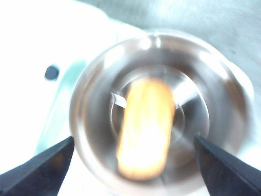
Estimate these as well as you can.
1. How far off are the gripper fingertips from the potato @ [146, 126]?
[A] 20 cm [B] 9 cm [C] 4 cm [D] 44 cm
C
